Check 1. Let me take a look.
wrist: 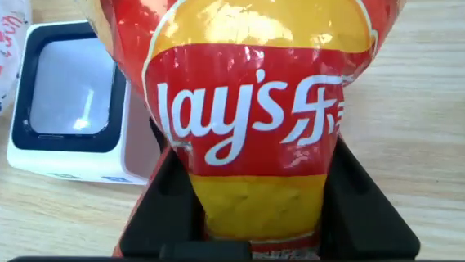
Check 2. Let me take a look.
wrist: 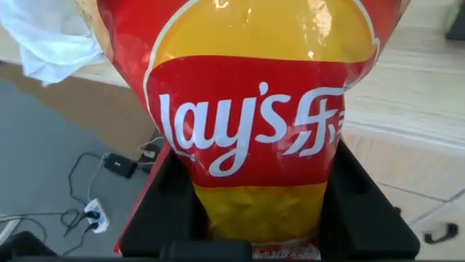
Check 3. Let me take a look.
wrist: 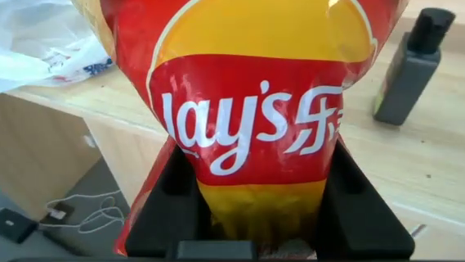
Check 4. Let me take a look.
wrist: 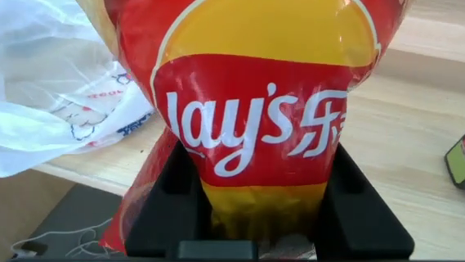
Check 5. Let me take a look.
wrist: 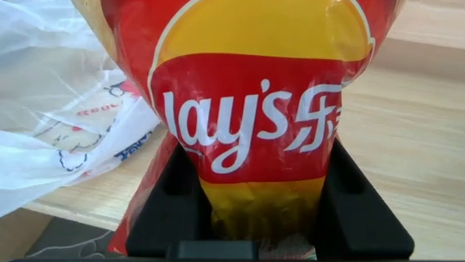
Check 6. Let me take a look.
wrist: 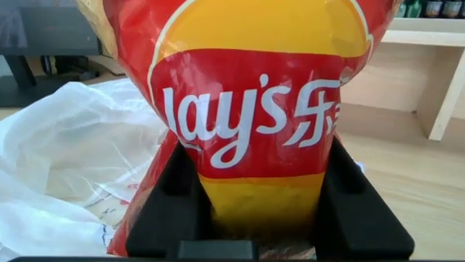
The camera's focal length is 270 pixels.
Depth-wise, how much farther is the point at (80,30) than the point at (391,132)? 133 millimetres
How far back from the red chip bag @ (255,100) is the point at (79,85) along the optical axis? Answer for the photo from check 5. 331 millimetres
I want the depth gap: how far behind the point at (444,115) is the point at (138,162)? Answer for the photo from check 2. 1324 millimetres
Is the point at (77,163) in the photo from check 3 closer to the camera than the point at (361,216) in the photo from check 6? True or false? false
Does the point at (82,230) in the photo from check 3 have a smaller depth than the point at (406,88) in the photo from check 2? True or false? false
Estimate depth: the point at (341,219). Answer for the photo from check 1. 75 millimetres
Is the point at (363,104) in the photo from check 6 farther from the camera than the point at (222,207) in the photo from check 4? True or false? true
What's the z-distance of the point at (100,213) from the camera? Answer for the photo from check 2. 1549 millimetres
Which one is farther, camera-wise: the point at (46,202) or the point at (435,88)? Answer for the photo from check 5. the point at (435,88)
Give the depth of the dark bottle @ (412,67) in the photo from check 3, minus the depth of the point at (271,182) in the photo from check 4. 207 millimetres
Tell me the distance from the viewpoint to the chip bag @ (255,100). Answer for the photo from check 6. 66 millimetres
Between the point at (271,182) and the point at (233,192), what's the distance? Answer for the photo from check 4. 11 millimetres
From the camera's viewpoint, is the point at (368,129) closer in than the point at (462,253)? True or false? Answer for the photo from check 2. true
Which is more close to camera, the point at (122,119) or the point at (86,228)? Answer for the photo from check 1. the point at (122,119)
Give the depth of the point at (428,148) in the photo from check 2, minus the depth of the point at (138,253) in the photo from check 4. 180 millimetres
